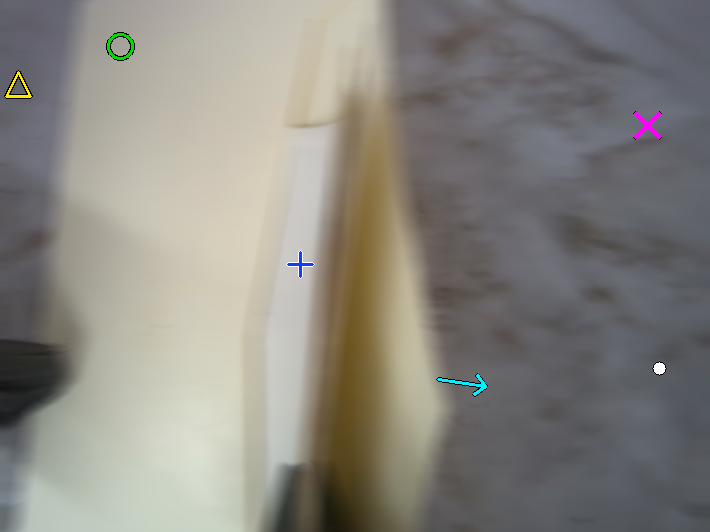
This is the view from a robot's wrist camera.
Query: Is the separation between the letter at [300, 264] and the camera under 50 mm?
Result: no
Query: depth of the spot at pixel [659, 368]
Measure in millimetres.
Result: around 104 mm
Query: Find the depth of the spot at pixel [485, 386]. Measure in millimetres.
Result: around 106 mm
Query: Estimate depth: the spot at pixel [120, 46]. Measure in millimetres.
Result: around 126 mm
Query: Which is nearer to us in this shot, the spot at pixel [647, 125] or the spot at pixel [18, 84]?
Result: the spot at pixel [647, 125]
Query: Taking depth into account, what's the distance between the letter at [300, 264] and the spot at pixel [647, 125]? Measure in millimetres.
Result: around 99 mm
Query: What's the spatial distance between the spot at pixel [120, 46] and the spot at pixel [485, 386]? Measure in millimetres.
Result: around 162 mm
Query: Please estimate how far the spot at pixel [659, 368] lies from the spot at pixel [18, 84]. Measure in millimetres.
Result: around 228 mm
